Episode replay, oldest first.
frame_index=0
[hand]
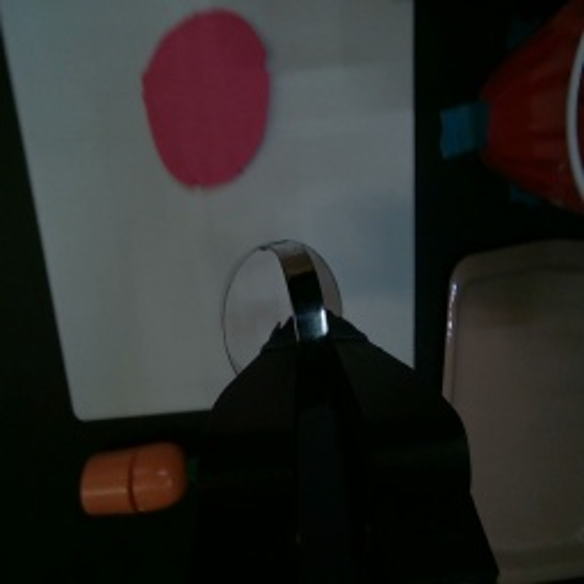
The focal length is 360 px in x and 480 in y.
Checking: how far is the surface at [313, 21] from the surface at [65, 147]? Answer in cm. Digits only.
16.5
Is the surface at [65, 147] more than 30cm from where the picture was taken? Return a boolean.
False
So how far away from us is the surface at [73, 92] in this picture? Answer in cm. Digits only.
21.8
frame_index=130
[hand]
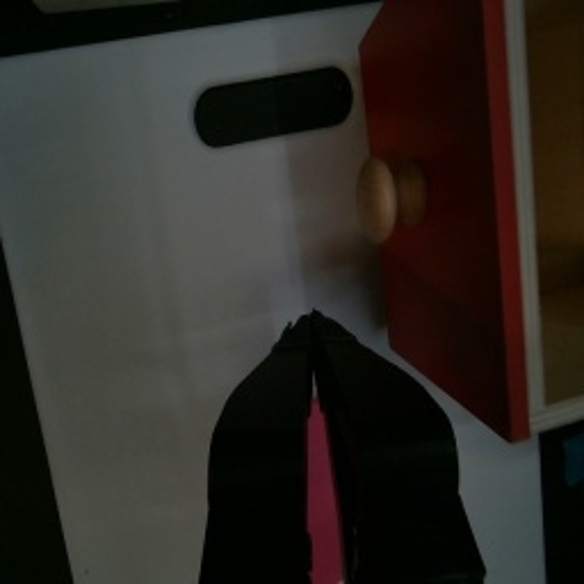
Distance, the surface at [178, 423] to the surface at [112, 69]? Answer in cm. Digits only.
13.2
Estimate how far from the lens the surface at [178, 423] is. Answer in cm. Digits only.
18.2
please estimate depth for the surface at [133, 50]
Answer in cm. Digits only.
16.6
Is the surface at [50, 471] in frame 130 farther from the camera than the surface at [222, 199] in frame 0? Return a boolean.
False
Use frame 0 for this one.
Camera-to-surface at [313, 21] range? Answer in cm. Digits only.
21.1
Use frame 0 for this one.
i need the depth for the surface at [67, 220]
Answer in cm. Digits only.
23.2
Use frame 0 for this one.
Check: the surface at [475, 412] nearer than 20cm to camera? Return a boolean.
False
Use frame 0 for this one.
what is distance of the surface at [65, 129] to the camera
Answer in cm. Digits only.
22.1
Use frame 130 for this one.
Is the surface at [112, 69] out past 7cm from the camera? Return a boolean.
True
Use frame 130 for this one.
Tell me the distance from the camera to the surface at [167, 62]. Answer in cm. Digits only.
16.9
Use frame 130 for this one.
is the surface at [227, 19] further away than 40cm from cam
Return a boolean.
False
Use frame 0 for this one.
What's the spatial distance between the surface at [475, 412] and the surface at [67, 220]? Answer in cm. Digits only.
30.6
